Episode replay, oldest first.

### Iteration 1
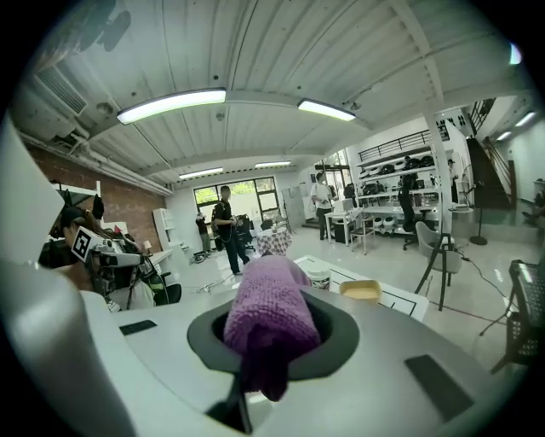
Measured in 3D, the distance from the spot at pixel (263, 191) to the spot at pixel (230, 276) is 409 cm.

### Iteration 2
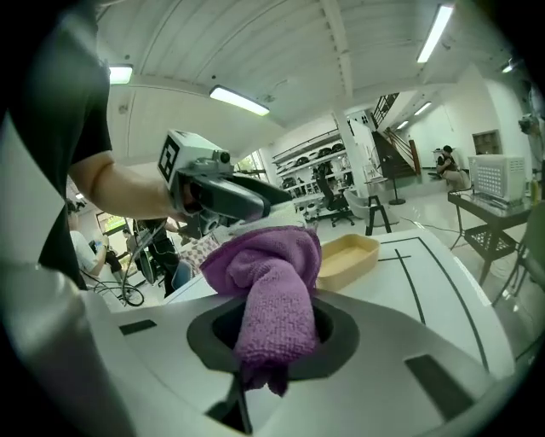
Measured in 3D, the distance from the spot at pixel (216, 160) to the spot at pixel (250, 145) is 471 cm.

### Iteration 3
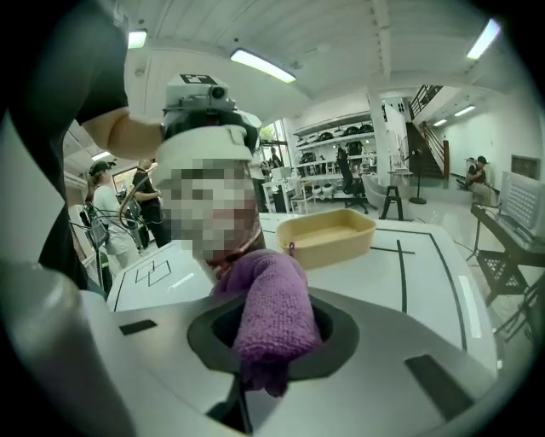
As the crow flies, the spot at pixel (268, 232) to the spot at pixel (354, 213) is 23 cm.
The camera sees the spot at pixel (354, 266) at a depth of 18 cm.
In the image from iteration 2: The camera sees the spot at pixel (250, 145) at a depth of 405 cm.
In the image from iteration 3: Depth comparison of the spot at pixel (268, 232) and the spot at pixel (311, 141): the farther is the spot at pixel (311, 141).
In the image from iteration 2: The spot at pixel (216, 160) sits 17 cm from the camera.
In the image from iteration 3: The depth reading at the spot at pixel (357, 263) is 18 cm.
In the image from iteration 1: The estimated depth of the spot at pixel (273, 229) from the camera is 259 cm.
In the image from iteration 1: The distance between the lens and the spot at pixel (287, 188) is 587 cm.
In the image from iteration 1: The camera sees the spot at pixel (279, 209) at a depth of 609 cm.
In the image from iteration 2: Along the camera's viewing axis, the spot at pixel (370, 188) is 288 cm out.
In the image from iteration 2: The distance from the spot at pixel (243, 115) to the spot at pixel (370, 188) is 363 cm.
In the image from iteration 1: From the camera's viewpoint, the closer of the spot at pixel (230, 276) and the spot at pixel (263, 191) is the spot at pixel (230, 276).
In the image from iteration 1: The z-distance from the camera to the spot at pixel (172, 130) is 172 cm.
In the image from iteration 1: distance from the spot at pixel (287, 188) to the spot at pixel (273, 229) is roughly 375 cm
